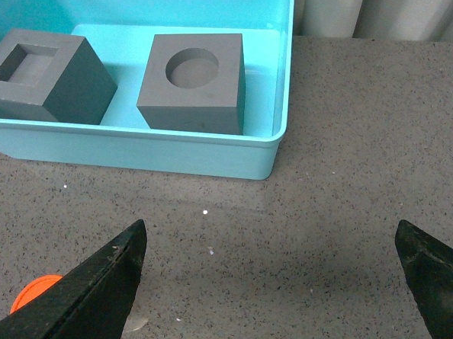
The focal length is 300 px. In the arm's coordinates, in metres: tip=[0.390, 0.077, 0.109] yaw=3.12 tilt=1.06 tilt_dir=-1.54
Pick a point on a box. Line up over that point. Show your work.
Box: at (118, 11)
Going straight down, the gripper lands at: (267, 297)
Offset right in the picture ≈ -0.191 m
Offset up in the picture ≈ 0.350 m
Picture right, in the arm's axes = (cos(yaw), sin(yaw)) = (cos(3.12), sin(3.12)) = (-1.000, 0.022)
Picture up, in the arm's axes = (-sin(yaw), cos(yaw)) = (-0.022, -1.000)
Move = offset right × picture right + offset up × picture up = -0.191 × (-1.000, 0.022) + 0.350 × (-0.022, -1.000) = (0.183, -0.354) m
Goal = tip + move = (0.390, 0.077) + (0.183, -0.354) = (0.573, -0.277) m
Length of the move = √(0.183² + (-0.354)²) = 0.399 m
Lined up to begin with (within 0.02 m)? 0.399 ≥ 0.02, so no
